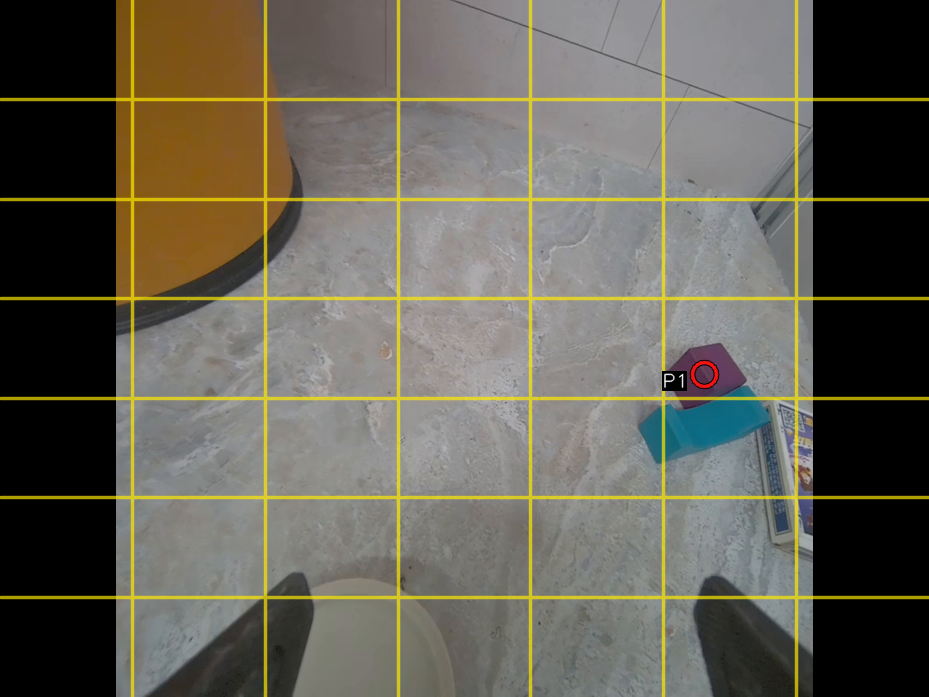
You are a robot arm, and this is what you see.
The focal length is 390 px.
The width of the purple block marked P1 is 4.3 centimetres.
